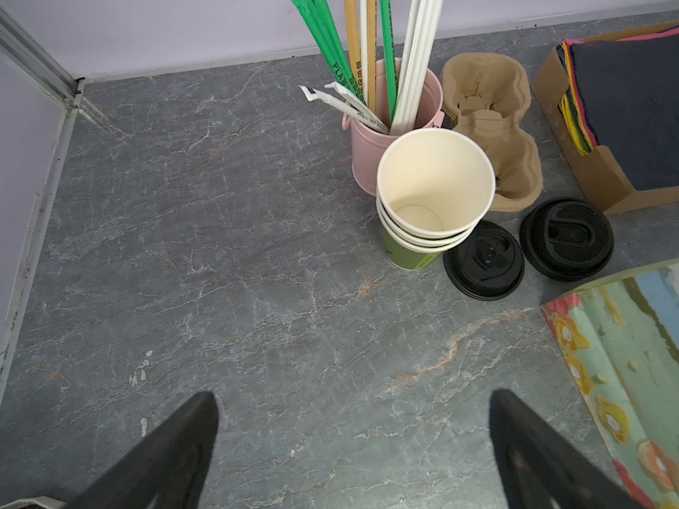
Which direction of camera yaw, left or right, would take the black lid at (x=565, y=232) farther from the middle of the image?
left

To close the horizontal gap between the black lid at (x=565, y=232) and the gripper by moving only the gripper, should it be shifted right or left?
right

